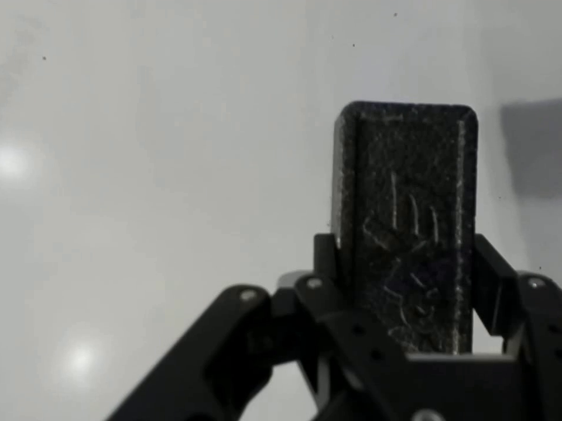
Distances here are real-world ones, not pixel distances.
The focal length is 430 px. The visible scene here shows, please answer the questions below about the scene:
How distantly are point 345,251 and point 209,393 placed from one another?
0.075 m

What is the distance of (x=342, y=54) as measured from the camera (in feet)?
0.718

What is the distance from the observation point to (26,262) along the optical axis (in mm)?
245

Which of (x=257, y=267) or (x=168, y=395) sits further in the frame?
(x=257, y=267)

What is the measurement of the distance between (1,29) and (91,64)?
4.7 cm

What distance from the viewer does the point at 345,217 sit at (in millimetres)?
149

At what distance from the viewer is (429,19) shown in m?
0.214

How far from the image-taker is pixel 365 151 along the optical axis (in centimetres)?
14.9

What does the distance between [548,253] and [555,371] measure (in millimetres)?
178

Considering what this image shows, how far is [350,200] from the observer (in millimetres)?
149

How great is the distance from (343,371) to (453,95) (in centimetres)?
17.9

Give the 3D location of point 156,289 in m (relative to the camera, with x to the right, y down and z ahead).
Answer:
(-0.068, 0.044, 0.242)

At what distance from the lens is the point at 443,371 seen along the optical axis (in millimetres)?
89

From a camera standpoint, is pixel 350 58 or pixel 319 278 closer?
pixel 319 278

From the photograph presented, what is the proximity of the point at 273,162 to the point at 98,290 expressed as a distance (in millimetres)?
119

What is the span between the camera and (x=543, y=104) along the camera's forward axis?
0.216m

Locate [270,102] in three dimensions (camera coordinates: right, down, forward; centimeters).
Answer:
(-0.5, -5.6, 22.4)

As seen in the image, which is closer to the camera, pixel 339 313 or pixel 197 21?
pixel 339 313

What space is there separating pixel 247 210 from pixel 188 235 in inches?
1.37

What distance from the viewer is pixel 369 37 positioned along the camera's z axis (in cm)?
21.7

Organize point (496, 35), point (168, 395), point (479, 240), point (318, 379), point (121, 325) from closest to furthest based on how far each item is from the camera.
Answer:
point (168, 395) → point (318, 379) → point (479, 240) → point (496, 35) → point (121, 325)

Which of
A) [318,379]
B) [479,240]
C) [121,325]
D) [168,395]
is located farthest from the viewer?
[121,325]

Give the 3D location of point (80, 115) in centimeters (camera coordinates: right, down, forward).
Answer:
(-10.3, -4.9, 23.2)
